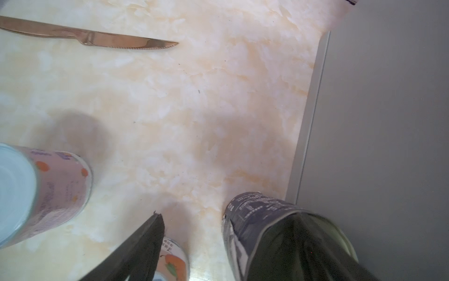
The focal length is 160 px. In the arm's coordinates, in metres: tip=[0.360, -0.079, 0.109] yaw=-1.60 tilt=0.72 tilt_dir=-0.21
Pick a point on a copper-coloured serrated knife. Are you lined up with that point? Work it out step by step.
Copper-coloured serrated knife: pixel (90, 36)
Spot straight below the gripper: (212, 199)
Error right in the image ≈ -0.163 m
Error up in the image ≈ 0.190 m
Image right, in the arm's axes = (cos(yaw), sin(yaw)) = (cos(-1.60), sin(-1.60)) = (-0.029, -1.000)
Image up, in the arm's axes = (-sin(yaw), cos(yaw)) = (1.000, -0.029)
Move = error right × image right + error up × image up = -0.163 × (-0.029, -1.000) + 0.190 × (1.000, -0.029) = (0.195, 0.157) m
Target = tip + move = (0.360, -0.079) + (0.195, 0.157) = (0.555, 0.078) m
Length of the move = √(0.195² + 0.157²) = 0.250 m
Lined up (within 0.02 m)? 0.250 ≥ 0.02, so no
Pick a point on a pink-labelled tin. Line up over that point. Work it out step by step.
Pink-labelled tin: pixel (56, 185)
Spot straight below the gripper: (212, 199)
Error right in the image ≈ -0.136 m
Error up in the image ≈ 0.020 m
Image right, in the arm's axes = (cos(yaw), sin(yaw)) = (cos(-1.60), sin(-1.60)) = (-0.029, -1.000)
Image up, in the arm's axes = (-sin(yaw), cos(yaw)) = (1.000, -0.029)
Move = error right × image right + error up × image up = -0.136 × (-0.029, -1.000) + 0.020 × (1.000, -0.029) = (0.024, 0.135) m
Target = tip + move = (0.360, -0.079) + (0.024, 0.135) = (0.384, 0.056) m
Length of the move = √(0.024² + 0.135²) = 0.137 m
Lined up to begin with (within 0.02 m)? 0.137 ≥ 0.02, so no
